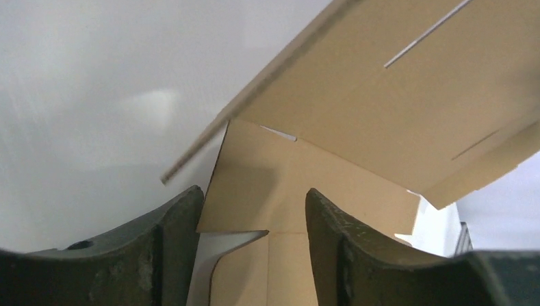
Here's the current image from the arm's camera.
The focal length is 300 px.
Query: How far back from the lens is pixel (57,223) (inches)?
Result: 4.4
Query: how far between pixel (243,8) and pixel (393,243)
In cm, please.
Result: 19.9
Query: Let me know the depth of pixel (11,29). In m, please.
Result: 0.112
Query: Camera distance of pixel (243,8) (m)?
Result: 0.220
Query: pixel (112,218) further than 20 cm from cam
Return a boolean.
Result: False
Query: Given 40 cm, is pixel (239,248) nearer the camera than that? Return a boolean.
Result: True
